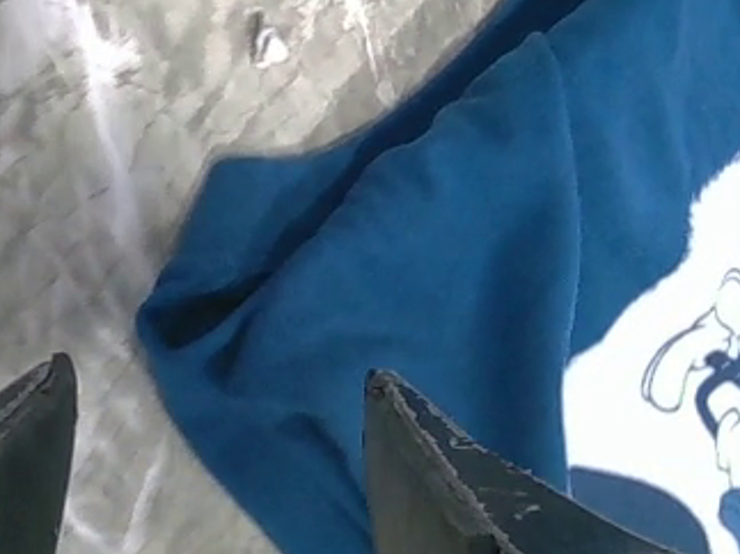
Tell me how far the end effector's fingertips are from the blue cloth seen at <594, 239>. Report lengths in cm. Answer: Close to 12.0 centimetres.
